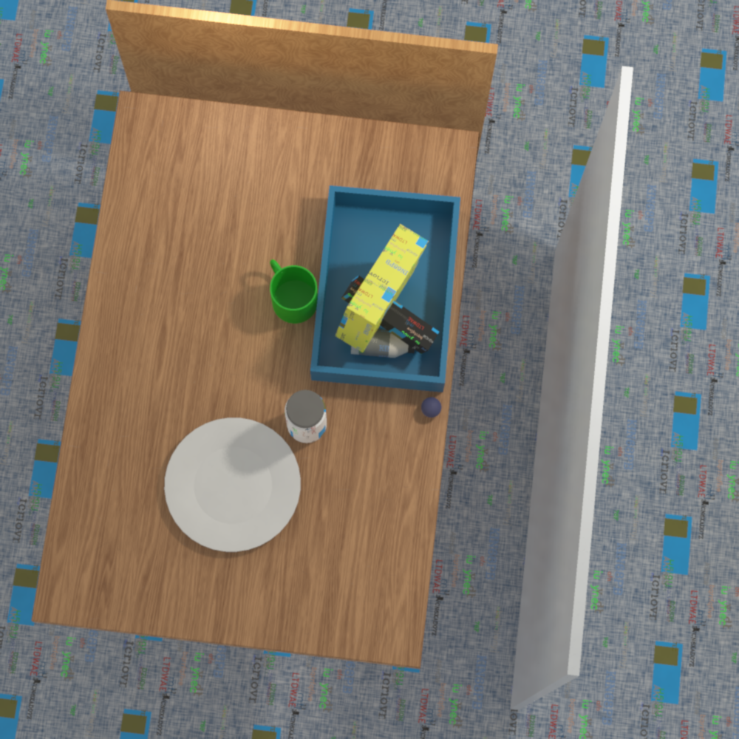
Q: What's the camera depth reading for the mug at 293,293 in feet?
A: Around 11.2 ft.
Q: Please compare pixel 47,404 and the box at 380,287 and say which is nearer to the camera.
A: The box at 380,287.
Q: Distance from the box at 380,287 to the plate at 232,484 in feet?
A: Around 1.6 ft.
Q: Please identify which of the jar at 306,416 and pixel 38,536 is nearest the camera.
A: The jar at 306,416.
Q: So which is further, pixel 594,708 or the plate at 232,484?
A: Pixel 594,708.
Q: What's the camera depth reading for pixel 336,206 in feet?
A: Around 11.4 ft.
